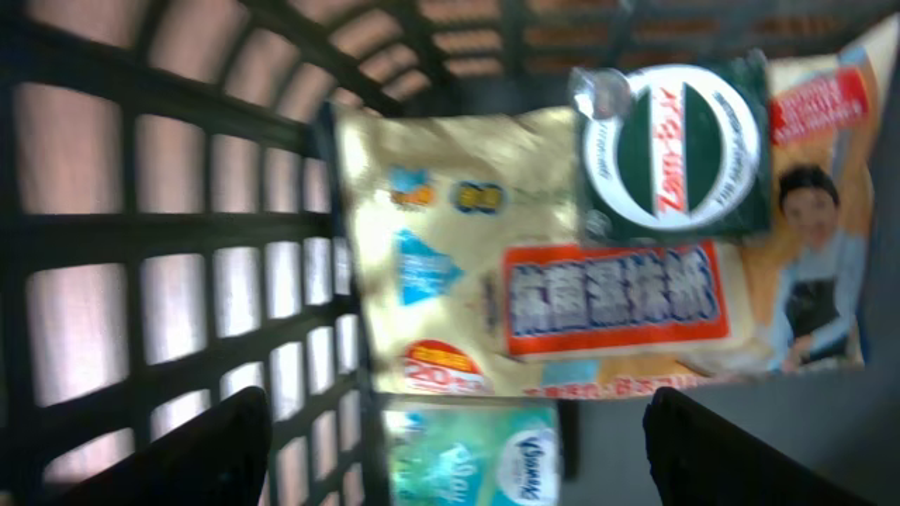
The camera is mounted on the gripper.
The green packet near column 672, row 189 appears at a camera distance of 16 cm.
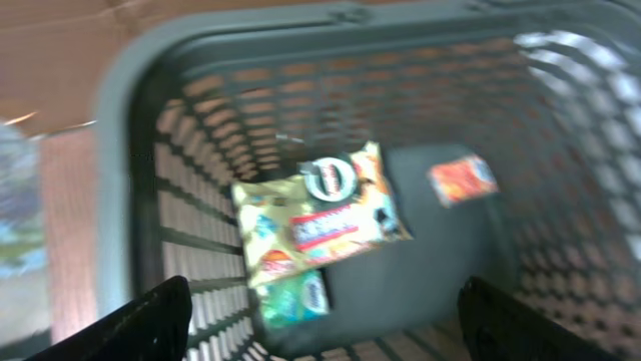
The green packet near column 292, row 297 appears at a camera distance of 38 cm.
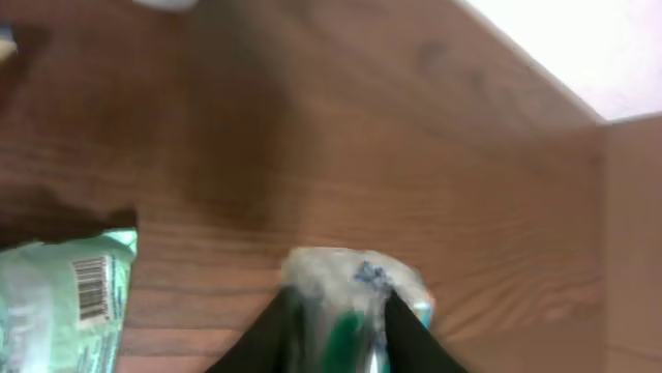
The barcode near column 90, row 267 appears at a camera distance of 13 cm.
